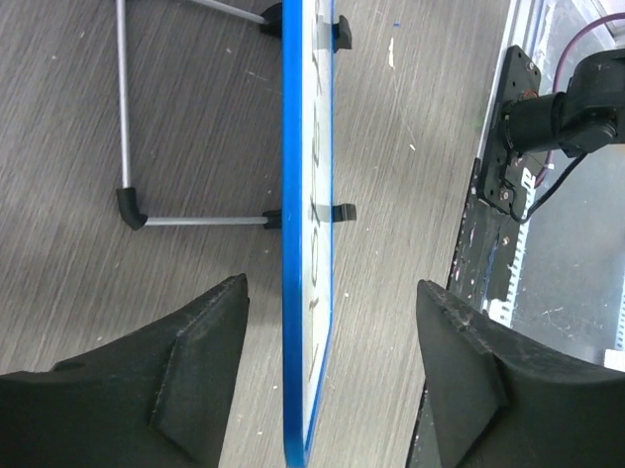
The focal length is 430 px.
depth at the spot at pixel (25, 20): 24.0 cm
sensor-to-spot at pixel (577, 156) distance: 43.3 cm
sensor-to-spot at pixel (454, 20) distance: 44.8 cm
